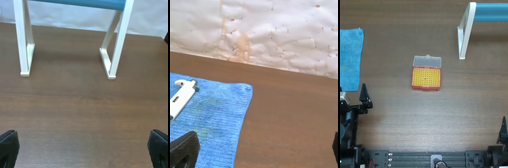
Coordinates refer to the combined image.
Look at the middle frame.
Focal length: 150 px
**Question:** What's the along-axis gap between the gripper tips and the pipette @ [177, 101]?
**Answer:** The pipette @ [177, 101]: 19.9 centimeters.

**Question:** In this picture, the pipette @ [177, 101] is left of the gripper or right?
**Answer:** Should be left.

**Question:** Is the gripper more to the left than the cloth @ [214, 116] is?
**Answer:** no

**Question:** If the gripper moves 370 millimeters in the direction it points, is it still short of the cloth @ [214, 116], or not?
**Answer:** no

